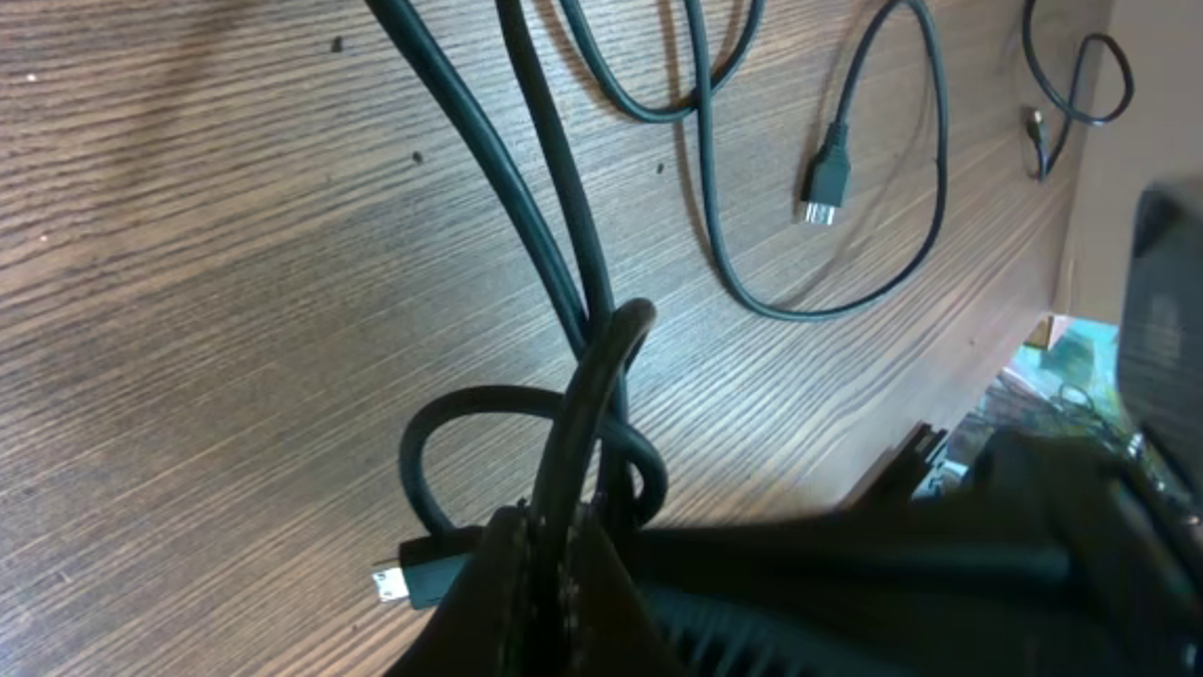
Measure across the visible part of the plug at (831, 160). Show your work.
Actual size ≈ 5.1 cm
Endpoints: (817, 222), (841, 124)
Apparent size = √((841 - 817)² + (222 - 124)²) = 101 px
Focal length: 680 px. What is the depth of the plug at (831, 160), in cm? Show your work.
Depth = focal length × actual size / apparent size = 680 × 5.1 / 101 = 34.3 cm
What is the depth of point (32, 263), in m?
0.14
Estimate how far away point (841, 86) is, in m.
0.36
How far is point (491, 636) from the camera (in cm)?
6.0
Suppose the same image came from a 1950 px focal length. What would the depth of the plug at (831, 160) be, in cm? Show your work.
Depth = focal length × actual size / apparent size = 1950 × 5.1 / 101 = 98.5 cm
